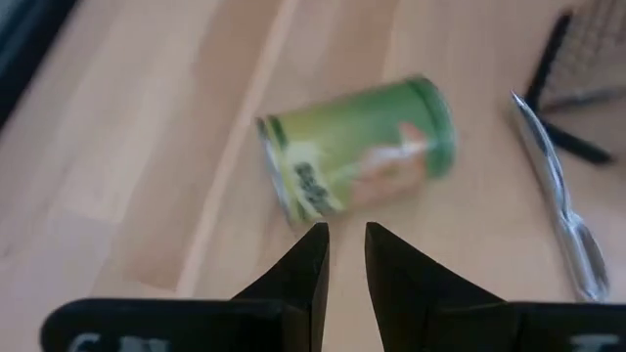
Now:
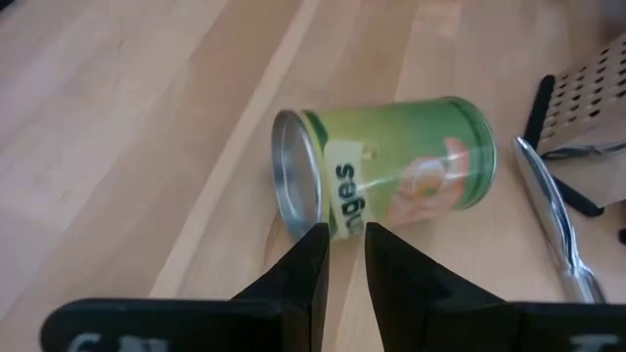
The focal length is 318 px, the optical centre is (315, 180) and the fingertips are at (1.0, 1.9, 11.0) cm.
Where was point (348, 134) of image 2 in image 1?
[306, 135]
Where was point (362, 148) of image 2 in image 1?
[317, 147]
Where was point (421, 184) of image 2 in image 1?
[378, 167]
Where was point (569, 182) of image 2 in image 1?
[575, 131]
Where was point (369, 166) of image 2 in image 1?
[325, 162]
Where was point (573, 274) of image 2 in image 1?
[568, 228]
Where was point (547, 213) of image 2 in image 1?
[543, 167]
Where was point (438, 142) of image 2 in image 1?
[390, 128]
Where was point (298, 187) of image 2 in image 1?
[278, 180]
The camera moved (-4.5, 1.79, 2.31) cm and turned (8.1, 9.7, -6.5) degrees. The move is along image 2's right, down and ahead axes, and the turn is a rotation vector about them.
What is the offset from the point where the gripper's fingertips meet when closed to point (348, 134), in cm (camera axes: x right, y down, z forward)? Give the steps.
Same point in image 1: (306, 135)
Lens distortion: small
Corrected for the turn = (306, 135) rotated by (-8.1, -9.7, 6.5) degrees = (254, 176)
Shift in x = 254 - 348 = -94 px
Pixels from centre = 254 - 315 = -61 px
Depth = (focal length * move right - pixels from centre * move ahead) / shift = (318 * (-4.5) - (-61) * 2.31) / (-94) = (-1431 - (-140.91)) / (-94) = -1290.09 / (-94) = 13.7 cm
Right of the camera = (x - centre x) * depth / focal length = (348 - 315) * 13.7 / 318 = 1.4 cm
Down from the camera = (y - centre y) * depth / focal length = (134 - 180) * 13.7 / 318 = -2.0 cm
From the fingertips = (right, down, depth) - fingertips = (1.4, -2.0, 13.7) - (1.0, 1.9, 11.0) = (0.4, -3.9, 2.7) cm
Would the fingertips close on that exact spot? no
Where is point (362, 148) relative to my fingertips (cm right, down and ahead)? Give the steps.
Same point in image 1: (317, 147)
Lens distortion: small
Corrected for the turn = (317, 147) rotated by (-8.1, -9.7, 6.5) degrees = (264, 189)
Shift in x = 264 - 362 = -98 px
Pixels from centre = 264 - 315 = -51 px
Depth = (focal length * move right - pixels from centre * move ahead) / shift = (318 * (-4.5) - (-51) * 2.31) / (-98) = (-1431 - (-117.81)) / (-98) = -1313.19 / (-98) = 13.4 cm
Right of the camera = (x - centre x) * depth / focal length = (362 - 315) * 13.4 / 318 = 2.0 cm
Down from the camera = (y - centre y) * depth / focal length = (148 - 180) * 13.4 / 318 = -1.3 cm
From the fingertips = (right, down, depth) - fingertips = (2.0, -1.3, 13.4) - (1.0, 1.9, 11.0) = (1.0, -3.2, 2.4) cm
Would the fingertips close on that exact spot? no
